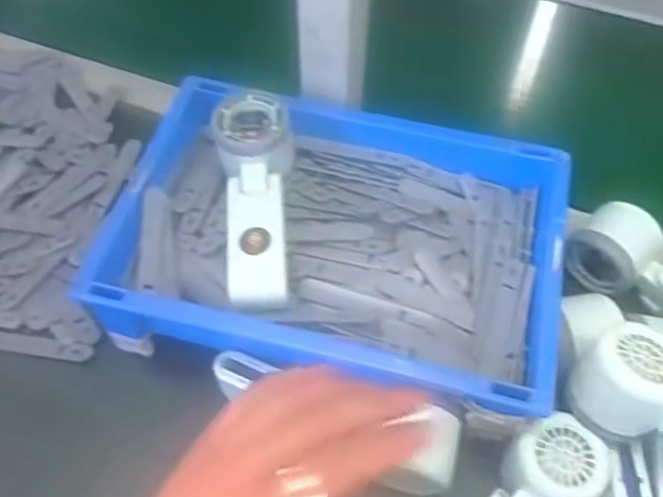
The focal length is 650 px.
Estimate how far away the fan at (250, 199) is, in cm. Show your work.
Edge pixels: (247, 90), (269, 308)
Actual size ≈ 15.8 cm
Size in pixels = √((269 − 247)² + (308 − 90)²) = 219 px
Depth = focal length × actual size / size in pixels = 650 × 15.8 / 219 = 46.9 cm
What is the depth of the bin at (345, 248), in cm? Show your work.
Edge pixels: (103, 220), (561, 298)
Actual size ≈ 34.7 cm
Size in pixels = √((561 − 103)² + (298 − 220)²) = 465 px
Depth = focal length × actual size / size in pixels = 650 × 34.7 / 465 = 48.5 cm
